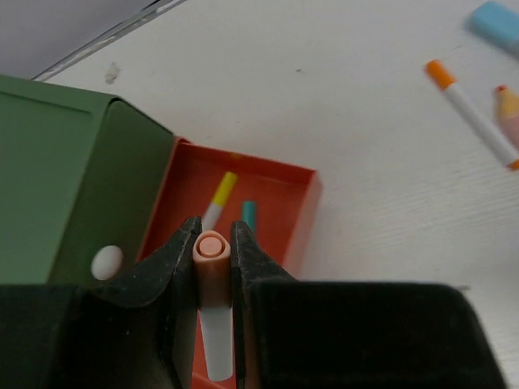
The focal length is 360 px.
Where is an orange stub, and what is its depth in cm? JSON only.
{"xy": [436, 69], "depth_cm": 33.1}
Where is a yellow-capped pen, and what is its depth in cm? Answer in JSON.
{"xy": [225, 186], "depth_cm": 30.0}
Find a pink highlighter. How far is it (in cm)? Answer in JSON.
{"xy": [510, 103], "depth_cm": 29.9}
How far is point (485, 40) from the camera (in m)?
0.325
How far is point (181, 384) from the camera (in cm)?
8.8
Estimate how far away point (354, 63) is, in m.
0.367
